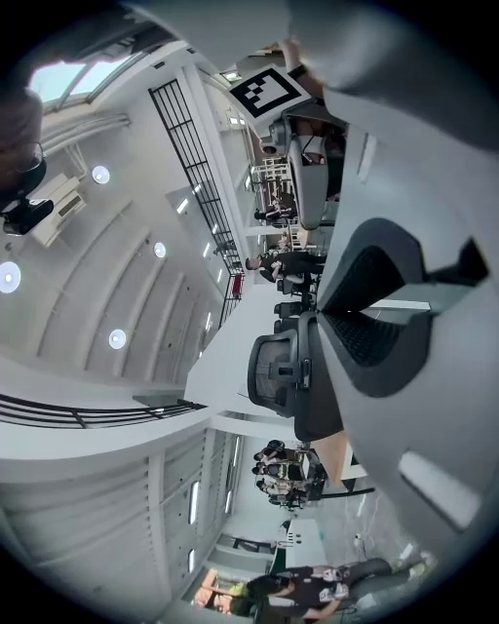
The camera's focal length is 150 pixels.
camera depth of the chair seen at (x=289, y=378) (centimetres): 46
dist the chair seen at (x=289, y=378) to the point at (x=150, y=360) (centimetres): 675
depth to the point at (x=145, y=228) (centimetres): 481
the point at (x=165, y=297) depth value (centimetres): 641
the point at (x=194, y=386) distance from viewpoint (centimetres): 386
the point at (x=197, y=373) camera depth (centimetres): 401
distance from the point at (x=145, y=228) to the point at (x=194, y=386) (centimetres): 626
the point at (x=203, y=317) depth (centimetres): 966
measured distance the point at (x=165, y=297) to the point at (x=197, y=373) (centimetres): 420
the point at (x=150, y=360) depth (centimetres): 543
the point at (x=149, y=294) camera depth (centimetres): 550
